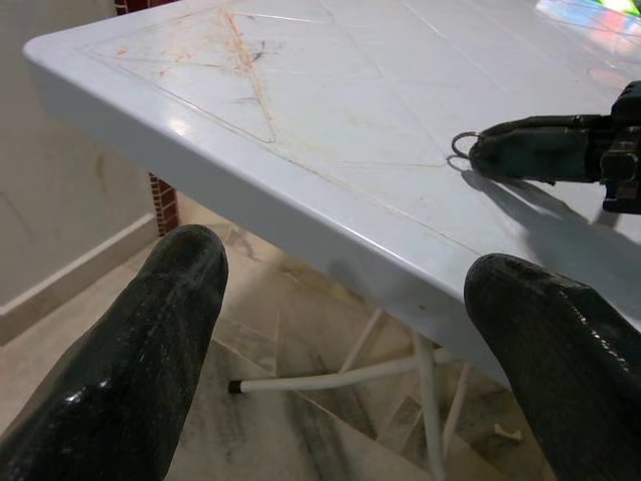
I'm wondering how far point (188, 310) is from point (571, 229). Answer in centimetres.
23 cm
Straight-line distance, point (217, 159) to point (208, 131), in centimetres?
3 cm
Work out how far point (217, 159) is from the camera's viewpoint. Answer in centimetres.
23 cm
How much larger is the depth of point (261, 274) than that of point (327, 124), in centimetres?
79 cm
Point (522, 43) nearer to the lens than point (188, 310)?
no
